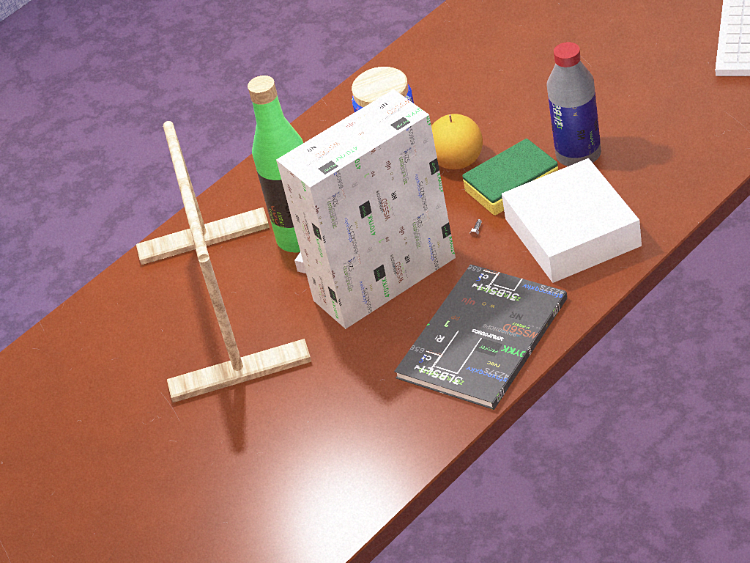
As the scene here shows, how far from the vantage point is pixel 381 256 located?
2.059 metres

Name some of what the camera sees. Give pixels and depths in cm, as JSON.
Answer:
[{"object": "book", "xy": [481, 336], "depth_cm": 202.7}, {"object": "bottle", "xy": [573, 108], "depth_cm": 215.3}]

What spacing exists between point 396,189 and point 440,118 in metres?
0.242

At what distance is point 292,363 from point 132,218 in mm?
1566

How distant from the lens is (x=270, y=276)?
7.113 feet

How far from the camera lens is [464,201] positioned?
7.240 ft

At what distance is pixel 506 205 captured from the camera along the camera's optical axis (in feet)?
7.033

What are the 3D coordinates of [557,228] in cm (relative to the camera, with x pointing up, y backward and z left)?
(6.0, -208.5, -20.5)

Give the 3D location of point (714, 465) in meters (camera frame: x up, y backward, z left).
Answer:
(-0.288, -2.899, -0.533)

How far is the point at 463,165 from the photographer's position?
7.300ft

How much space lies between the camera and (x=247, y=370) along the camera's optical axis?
80.61 inches

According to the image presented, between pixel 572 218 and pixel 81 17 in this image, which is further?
pixel 81 17

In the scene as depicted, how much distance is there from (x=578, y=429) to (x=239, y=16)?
1416 millimetres

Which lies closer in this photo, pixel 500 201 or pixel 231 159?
pixel 500 201

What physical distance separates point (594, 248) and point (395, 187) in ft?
0.788

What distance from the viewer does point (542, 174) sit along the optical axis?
218.4 cm

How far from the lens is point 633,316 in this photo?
10.354ft

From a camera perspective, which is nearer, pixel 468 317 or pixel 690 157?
pixel 468 317
